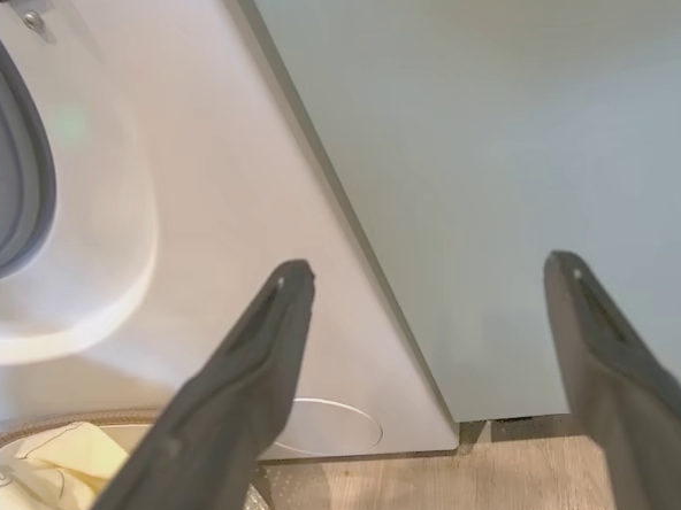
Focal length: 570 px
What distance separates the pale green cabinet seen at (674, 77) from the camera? About 8.4 inches.
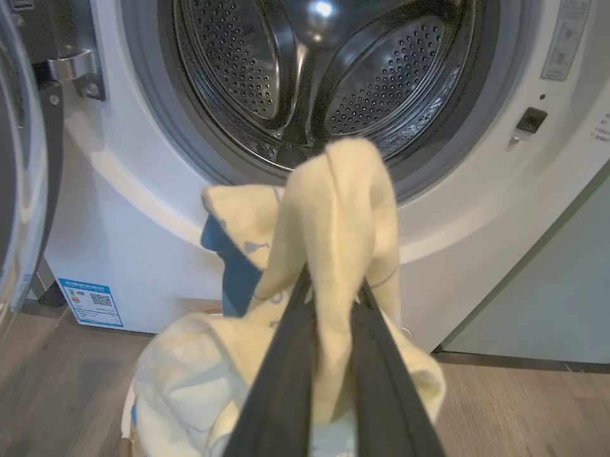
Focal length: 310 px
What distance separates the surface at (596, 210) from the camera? About 12.5 inches.
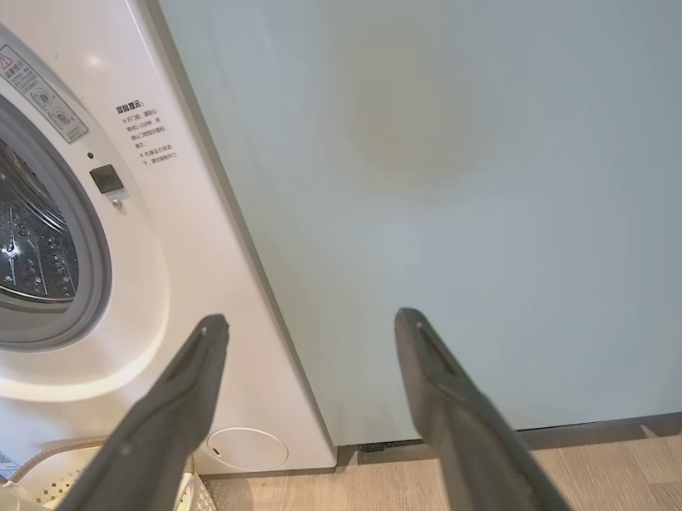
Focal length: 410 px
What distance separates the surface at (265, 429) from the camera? About 19.7 inches.
